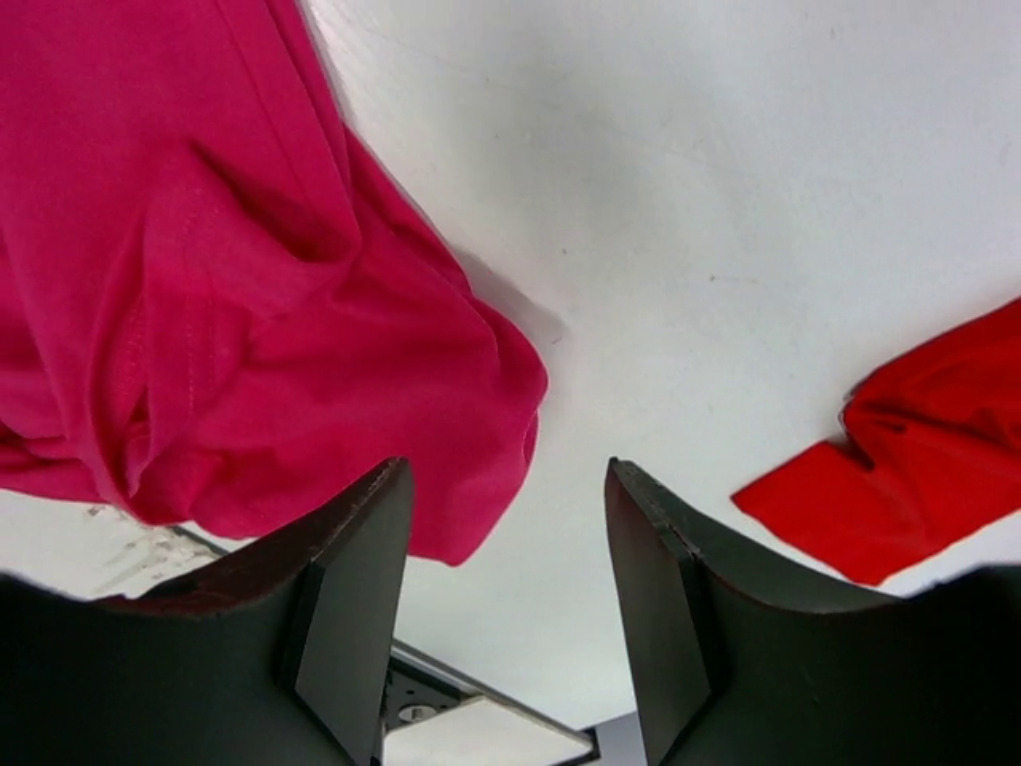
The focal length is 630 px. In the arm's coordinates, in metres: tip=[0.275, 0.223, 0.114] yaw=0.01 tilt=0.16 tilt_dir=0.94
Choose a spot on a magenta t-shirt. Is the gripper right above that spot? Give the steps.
Magenta t-shirt: at (224, 318)
Where the gripper would land: (478, 240)
Gap right in the picture ~ -0.089 m
Gap up in the picture ~ -0.009 m
Picture right, in the arm's axes = (cos(yaw), sin(yaw)) = (cos(0.01), sin(0.01)) = (1.000, 0.010)
Picture up, in the arm's axes = (-sin(yaw), cos(yaw)) = (-0.010, 1.000)
Move = gap right * picture right + gap up * picture up = -0.089 * (1.000, 0.010) + (-0.009) * (-0.010, 1.000) = (-0.089, -0.010) m
Goal = tip + move = (0.275, 0.223) + (-0.089, -0.010) = (0.186, 0.213) m
Distance to move = sqrt((-0.089)**2 + (-0.010)**2) = 0.090 m
Lined up (within 0.02 m)? 0.090 >= 0.02, so no
